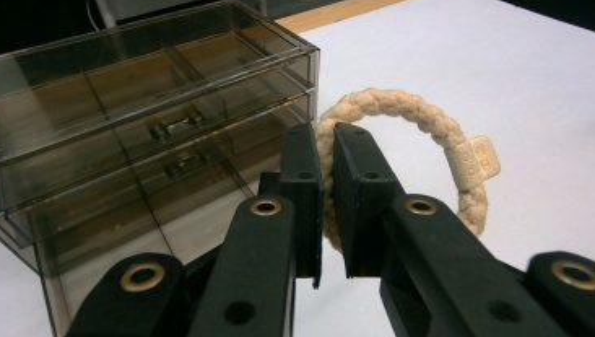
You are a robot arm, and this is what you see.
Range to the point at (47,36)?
1417 mm
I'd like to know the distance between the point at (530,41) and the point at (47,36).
1661 mm
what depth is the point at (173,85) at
332 mm
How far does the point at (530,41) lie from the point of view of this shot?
500 mm
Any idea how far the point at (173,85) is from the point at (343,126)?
270 mm
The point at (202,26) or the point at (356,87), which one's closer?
The point at (202,26)
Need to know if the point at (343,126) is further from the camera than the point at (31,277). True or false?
False
